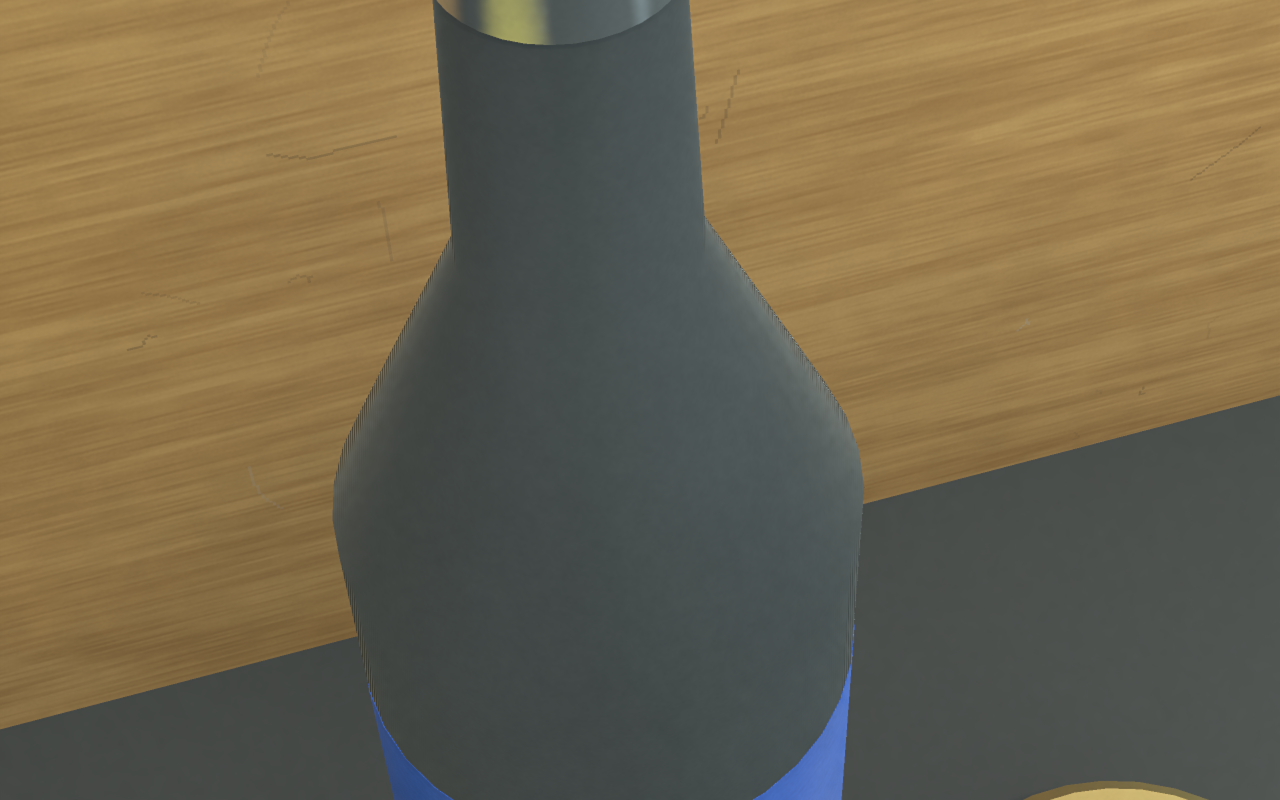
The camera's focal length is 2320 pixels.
What's the range from the camera to pixel [549, 383]?
[A] 17.7 inches
[B] 11.2 inches
[B] 11.2 inches
Say the depth of pixel [359, 522].
[A] 17.8 inches
[B] 8.8 inches
[C] 12.5 inches
[C] 12.5 inches
Which is the more distant of pixel [406, 79] and pixel [653, 566]?
[A] pixel [653, 566]
[B] pixel [406, 79]
[B] pixel [406, 79]
is the camera less than 21 inches away from pixel [701, 212]
[A] No
[B] Yes
[B] Yes
Depth order question: does pixel [721, 422] come after pixel [791, 314] going away from the camera?
[A] No
[B] Yes
[A] No
If you stretched a string from pixel [549, 383] straight to pixel [406, 79], how long would it be?
[A] 5.6 inches
[B] 11.9 inches
[C] 2.7 inches
[D] 1.3 inches
[A] 5.6 inches
How far is pixel [701, 212] from pixel [791, 314]?
[A] 8.4 inches
[B] 12.9 inches
[A] 8.4 inches
